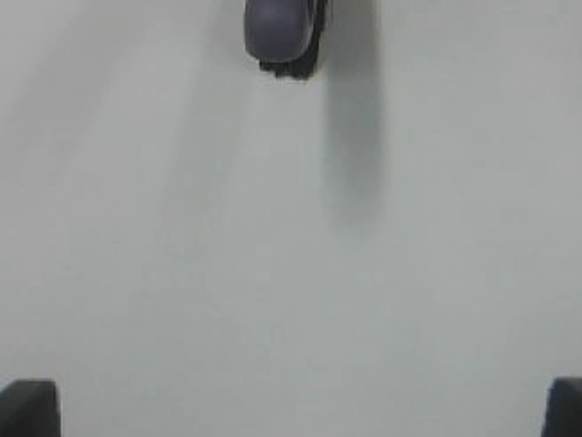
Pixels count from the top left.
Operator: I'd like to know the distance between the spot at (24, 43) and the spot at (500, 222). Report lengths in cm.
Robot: 29.8 centimetres
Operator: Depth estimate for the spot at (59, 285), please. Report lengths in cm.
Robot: 42.6 centimetres
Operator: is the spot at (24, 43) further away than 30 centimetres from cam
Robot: Yep
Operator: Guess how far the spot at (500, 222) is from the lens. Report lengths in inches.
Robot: 18.0 inches
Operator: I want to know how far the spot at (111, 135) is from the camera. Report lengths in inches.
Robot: 19.3 inches
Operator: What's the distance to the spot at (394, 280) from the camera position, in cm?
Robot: 43.1 centimetres
